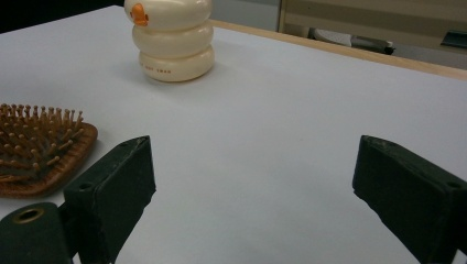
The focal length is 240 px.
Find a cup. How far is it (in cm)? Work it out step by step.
Location: (172, 41)
Opposite edges: (133, 41), (210, 41)
Size in the image = 210 - 133 = 77 px
Real size ≈ 9.3 cm
Depth = focal length * real size / size in the image = 240 * 9.3 / 77 = 29.0 cm
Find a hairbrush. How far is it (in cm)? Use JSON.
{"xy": [40, 150], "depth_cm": 18.7}
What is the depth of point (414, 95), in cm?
28.5
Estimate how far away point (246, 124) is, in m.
0.246
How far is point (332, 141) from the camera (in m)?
0.226
